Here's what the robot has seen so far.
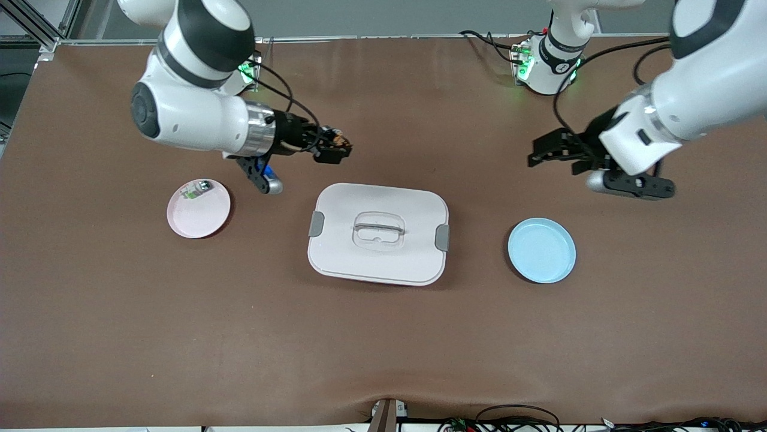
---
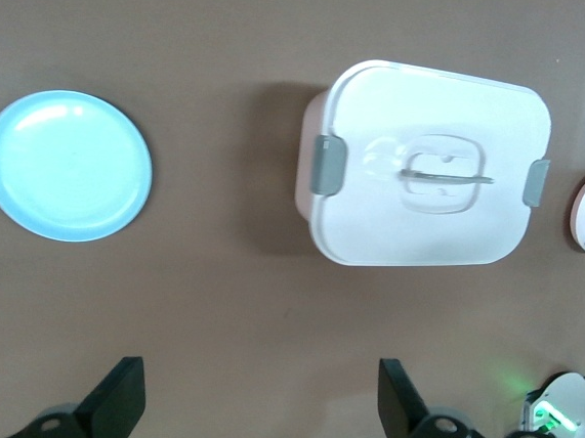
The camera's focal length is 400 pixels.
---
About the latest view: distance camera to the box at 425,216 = 0.50 m
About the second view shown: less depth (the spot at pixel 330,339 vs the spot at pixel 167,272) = the spot at pixel 167,272
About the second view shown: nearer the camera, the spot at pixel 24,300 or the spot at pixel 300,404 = the spot at pixel 24,300
